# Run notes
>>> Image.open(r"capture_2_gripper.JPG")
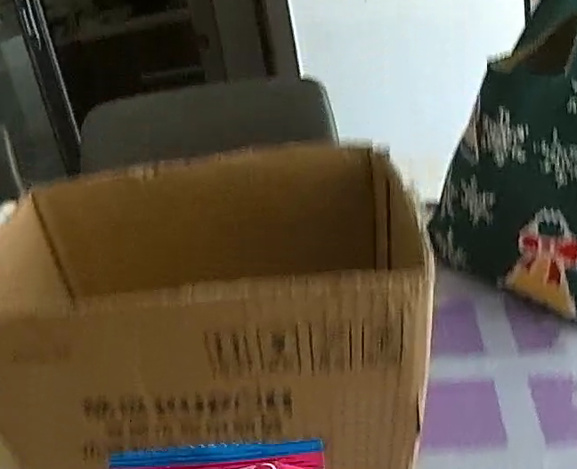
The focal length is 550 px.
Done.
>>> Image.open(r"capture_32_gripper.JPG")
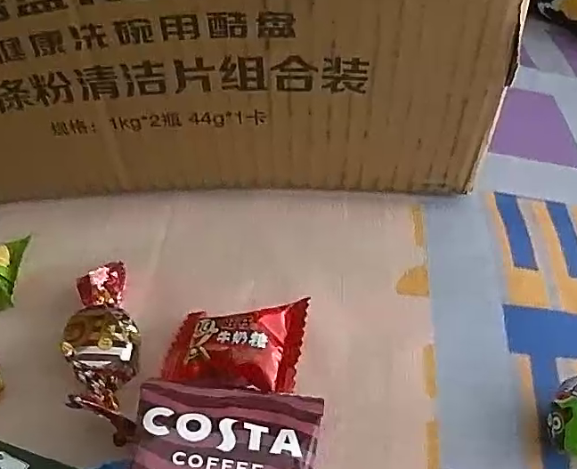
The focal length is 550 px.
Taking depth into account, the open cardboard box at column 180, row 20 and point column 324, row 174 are seven centimetres apart.
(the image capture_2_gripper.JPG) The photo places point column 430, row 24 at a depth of one hundred thirty centimetres.
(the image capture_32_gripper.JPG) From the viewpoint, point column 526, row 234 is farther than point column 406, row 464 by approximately six centimetres.
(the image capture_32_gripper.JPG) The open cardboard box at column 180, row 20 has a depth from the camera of fifteen centimetres.
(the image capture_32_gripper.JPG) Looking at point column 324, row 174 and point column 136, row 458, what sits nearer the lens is point column 136, row 458.
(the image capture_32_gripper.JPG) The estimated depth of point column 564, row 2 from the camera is thirty centimetres.
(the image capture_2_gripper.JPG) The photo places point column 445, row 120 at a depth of one hundred forty-two centimetres.
